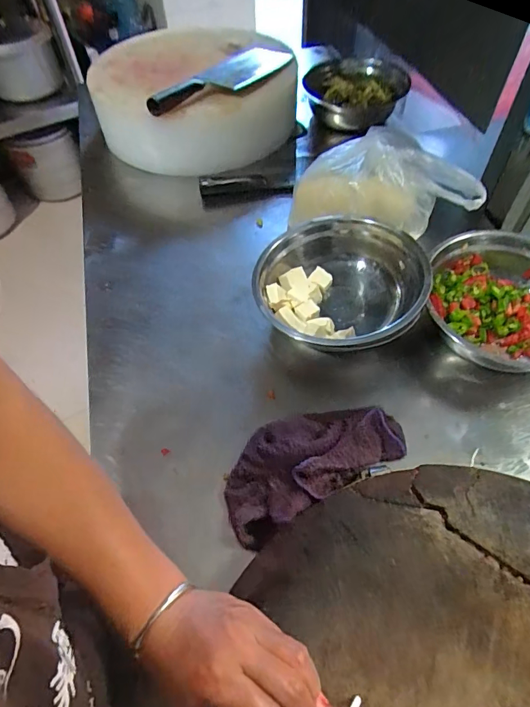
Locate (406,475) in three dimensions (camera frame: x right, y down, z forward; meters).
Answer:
(0.128, 0.110, 0.385)

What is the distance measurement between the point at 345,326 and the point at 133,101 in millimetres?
501

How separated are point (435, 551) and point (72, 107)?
5.962ft

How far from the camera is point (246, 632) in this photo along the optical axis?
0.907 feet

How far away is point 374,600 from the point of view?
0.333 m

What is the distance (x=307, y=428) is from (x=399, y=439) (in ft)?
0.326

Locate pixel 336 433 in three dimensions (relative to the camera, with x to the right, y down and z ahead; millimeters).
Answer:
(72, 81, 428)

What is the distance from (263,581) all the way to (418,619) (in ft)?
0.401

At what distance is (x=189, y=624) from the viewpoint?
0.278 meters

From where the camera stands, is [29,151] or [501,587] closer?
[501,587]

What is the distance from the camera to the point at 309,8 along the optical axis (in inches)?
38.99

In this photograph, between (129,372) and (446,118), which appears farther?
(446,118)

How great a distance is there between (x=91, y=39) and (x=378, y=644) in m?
2.467

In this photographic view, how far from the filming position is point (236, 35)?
2.711 ft

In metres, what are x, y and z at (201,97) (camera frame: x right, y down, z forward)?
(-0.104, -0.420, 0.698)

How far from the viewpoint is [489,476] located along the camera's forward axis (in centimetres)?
37.9

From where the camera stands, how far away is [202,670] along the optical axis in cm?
26.0

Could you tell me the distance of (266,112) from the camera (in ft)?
2.402

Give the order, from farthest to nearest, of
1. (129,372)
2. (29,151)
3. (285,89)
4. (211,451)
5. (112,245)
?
(29,151), (285,89), (112,245), (129,372), (211,451)

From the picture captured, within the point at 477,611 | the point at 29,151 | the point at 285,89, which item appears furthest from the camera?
the point at 29,151

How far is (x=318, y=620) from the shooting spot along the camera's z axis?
1.068ft

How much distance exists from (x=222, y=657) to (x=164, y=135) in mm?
714

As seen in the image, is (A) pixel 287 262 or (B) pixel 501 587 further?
(A) pixel 287 262
